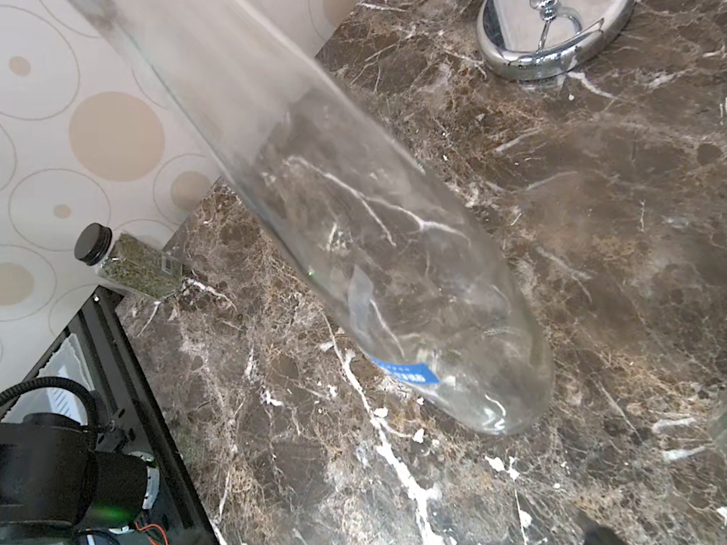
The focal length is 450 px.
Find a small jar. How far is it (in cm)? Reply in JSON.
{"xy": [132, 263], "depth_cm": 50.5}
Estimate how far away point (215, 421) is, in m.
0.451
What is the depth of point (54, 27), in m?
0.477
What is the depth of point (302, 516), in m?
0.369
